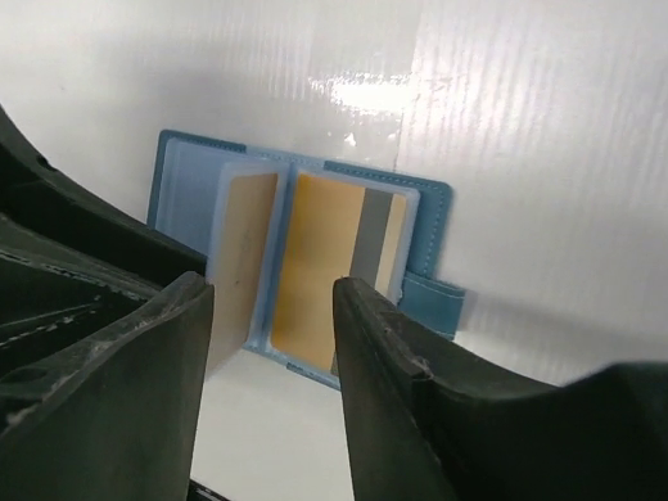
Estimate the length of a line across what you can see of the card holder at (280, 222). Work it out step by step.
Actual size ~ 10.0 cm
Edges: (284, 362), (322, 160)
Size in the image = sqrt((322 - 284)**2 + (362 - 160)**2) = 206 px
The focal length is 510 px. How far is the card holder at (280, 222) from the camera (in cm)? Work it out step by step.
Distance from the camera = focal length * actual size / size in the image = 510 * 10.0 / 206 = 24.8 cm
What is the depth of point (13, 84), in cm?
33.7
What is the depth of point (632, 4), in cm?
17.6
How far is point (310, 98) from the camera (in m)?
0.24
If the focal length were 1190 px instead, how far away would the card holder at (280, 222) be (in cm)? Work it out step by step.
Distance from the camera = focal length * actual size / size in the image = 1190 * 10.0 / 206 = 57.8 cm
